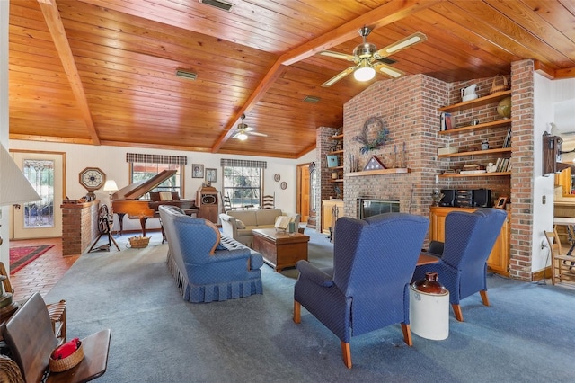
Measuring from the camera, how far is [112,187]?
6742mm

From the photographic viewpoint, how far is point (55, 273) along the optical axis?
3.85 metres

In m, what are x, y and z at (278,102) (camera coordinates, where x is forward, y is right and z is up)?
(6.06, -0.21, 1.97)

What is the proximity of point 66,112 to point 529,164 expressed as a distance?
818 cm

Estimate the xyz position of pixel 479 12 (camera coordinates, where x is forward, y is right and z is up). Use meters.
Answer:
(2.80, 1.98, 1.85)

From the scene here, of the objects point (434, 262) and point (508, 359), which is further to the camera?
point (434, 262)

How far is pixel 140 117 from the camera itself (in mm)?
6176

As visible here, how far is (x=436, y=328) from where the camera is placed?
7.25 feet

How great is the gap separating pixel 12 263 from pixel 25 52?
322 centimetres

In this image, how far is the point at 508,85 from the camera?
13.2ft

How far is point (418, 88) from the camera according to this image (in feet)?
14.9

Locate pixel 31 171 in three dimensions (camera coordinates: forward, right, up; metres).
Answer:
(6.40, -6.01, 0.48)

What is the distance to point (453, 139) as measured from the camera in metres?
4.80

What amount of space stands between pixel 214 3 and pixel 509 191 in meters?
4.77

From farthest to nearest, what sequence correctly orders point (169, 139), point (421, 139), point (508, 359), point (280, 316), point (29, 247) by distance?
point (169, 139) → point (29, 247) → point (421, 139) → point (280, 316) → point (508, 359)

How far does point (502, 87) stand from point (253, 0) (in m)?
3.70

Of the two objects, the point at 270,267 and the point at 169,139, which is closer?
the point at 270,267

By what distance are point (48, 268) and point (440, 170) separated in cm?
651

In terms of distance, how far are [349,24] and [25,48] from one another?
15.0 ft

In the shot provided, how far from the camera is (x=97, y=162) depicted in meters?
7.08

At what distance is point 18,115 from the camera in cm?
563

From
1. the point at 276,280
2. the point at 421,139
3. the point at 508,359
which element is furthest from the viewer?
the point at 421,139

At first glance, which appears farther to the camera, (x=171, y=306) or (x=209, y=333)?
(x=171, y=306)
